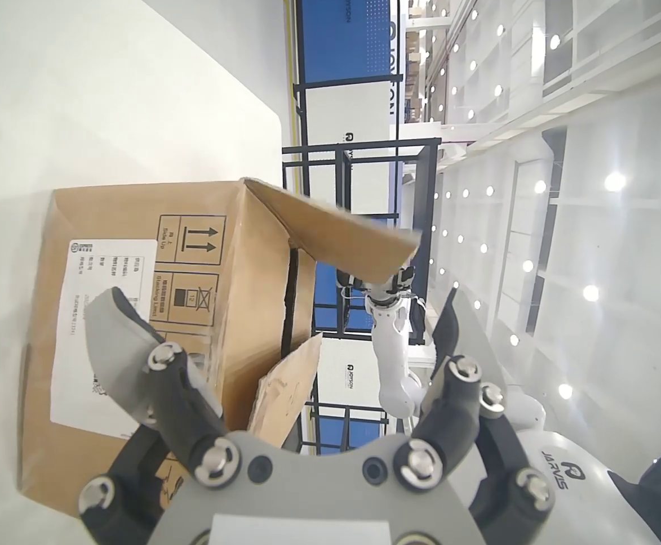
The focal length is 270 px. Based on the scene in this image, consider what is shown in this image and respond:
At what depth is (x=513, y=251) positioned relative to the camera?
4.941 m

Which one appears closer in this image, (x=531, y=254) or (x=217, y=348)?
(x=217, y=348)

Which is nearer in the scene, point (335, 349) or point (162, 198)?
point (162, 198)

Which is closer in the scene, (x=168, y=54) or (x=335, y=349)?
(x=168, y=54)

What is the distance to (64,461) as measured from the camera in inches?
6.40

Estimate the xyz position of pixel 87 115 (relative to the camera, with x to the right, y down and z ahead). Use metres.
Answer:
(-0.203, -0.132, 0.207)

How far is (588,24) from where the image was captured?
3049 mm

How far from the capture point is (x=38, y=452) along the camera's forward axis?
0.540ft

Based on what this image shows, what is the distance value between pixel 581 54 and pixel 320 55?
3410mm

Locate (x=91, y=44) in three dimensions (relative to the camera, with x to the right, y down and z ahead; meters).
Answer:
(-0.201, -0.193, 0.201)

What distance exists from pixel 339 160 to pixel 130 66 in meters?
0.843

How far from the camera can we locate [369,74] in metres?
2.749

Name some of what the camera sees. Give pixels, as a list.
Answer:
- white printed shipping label (71, 368)

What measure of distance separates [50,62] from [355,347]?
3.671 metres

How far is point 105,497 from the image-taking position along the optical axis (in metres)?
0.057

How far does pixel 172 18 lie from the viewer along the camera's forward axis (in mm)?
1091

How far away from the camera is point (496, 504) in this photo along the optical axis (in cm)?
6.1

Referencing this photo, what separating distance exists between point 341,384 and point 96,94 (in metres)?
3.993
